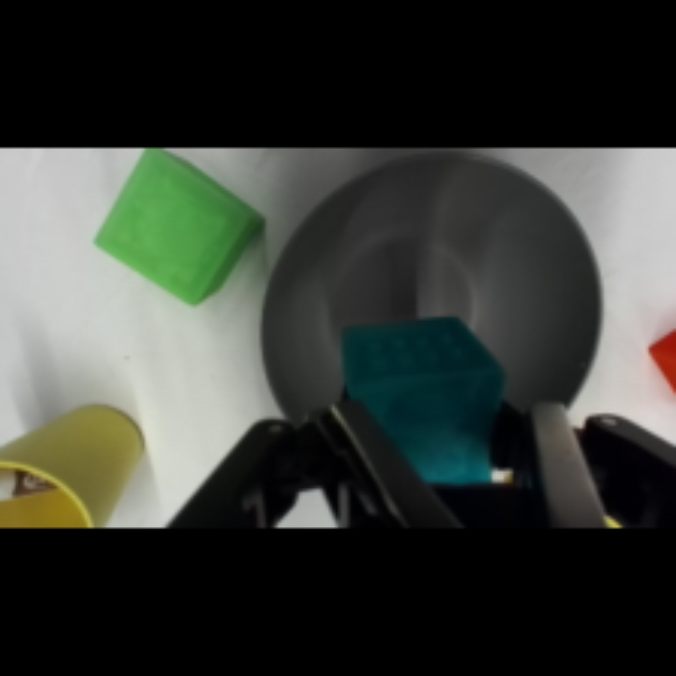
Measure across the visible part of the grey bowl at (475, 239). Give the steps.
Actual size ≈ 16.6 cm
Edge pixels: (269, 293), (598, 275)
Size in the image = √((598 − 269)² + (293 − 275)²) = 329 px
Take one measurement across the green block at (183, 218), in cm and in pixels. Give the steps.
Actual size ≈ 5.5 cm
Edge pixels: (148, 275), (210, 178)
Size in the image = √((210 − 148)² + (275 − 178)²) = 115 px
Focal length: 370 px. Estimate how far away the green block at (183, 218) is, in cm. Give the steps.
Distance = focal length × actual size / size in the image = 370 × 5.5 / 115 = 17.7 cm
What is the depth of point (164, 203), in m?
0.169
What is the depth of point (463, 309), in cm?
24.6
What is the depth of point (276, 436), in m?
0.102
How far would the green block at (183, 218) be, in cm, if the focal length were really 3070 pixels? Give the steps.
Distance = focal length × actual size / size in the image = 3070 × 5.5 / 115 = 146.8 cm
